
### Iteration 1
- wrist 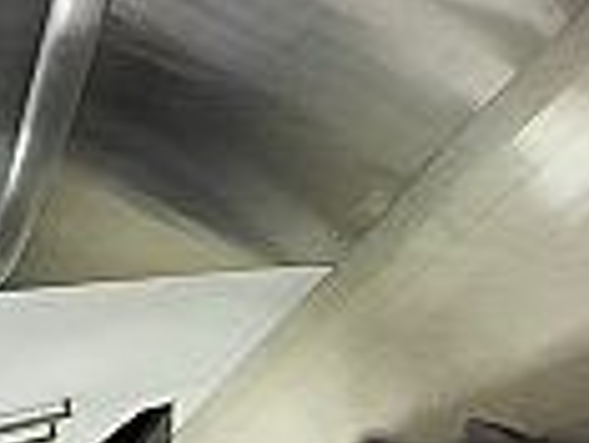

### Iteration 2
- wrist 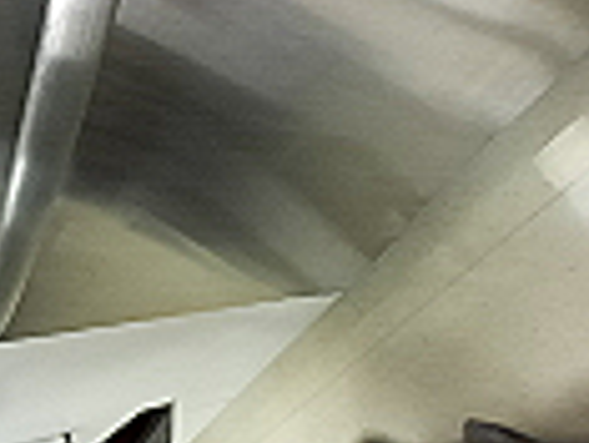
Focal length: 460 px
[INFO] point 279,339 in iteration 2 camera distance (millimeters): 998

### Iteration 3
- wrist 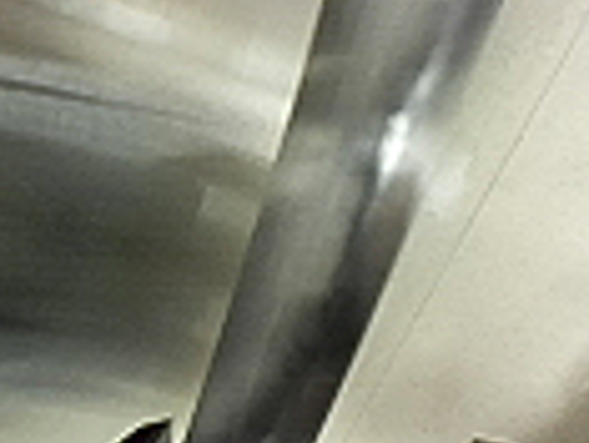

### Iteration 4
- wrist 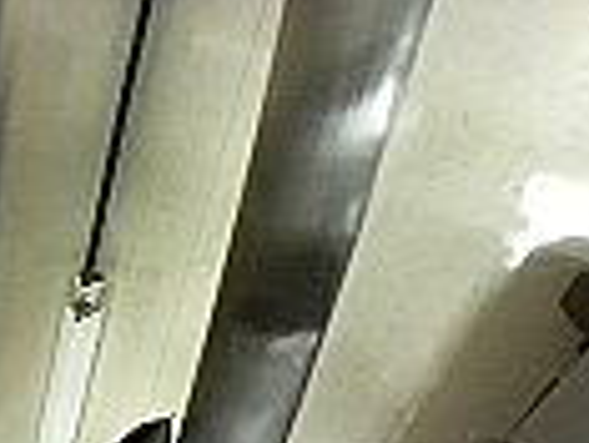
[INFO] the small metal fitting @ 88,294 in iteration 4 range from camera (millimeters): 860
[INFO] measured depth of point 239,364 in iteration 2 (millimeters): 993
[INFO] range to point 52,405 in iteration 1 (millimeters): 820
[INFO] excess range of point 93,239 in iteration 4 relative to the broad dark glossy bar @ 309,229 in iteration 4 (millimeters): 725
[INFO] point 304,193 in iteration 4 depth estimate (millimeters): 137
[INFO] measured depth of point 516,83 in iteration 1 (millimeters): 832
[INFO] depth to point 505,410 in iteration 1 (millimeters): 829
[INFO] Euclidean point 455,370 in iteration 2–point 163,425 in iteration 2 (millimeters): 866
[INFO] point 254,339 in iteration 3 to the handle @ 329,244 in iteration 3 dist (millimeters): 38
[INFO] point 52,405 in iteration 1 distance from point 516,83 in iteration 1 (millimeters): 1025
